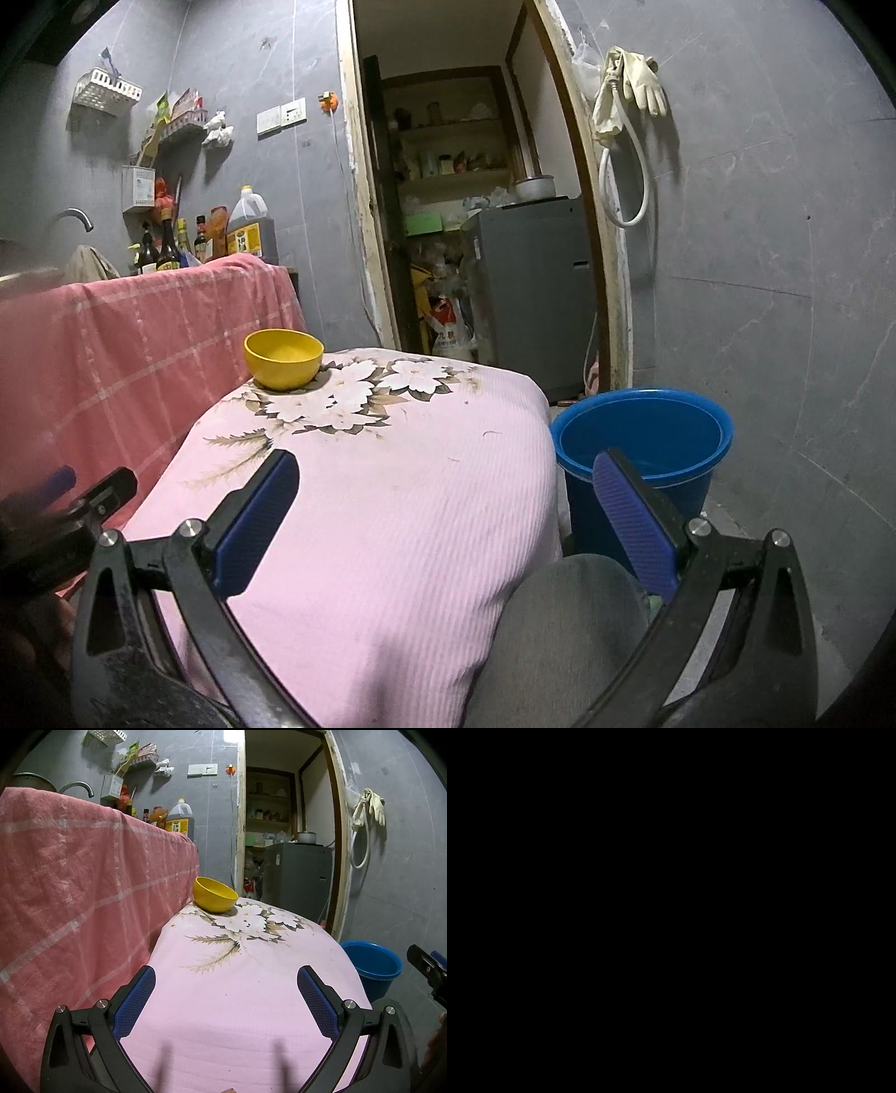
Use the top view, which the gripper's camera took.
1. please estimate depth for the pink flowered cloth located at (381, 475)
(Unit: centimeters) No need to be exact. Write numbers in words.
thirty centimetres
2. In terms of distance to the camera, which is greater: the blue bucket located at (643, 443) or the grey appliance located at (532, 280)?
the grey appliance
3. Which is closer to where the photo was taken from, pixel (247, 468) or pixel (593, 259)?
pixel (247, 468)
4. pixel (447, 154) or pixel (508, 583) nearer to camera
pixel (508, 583)
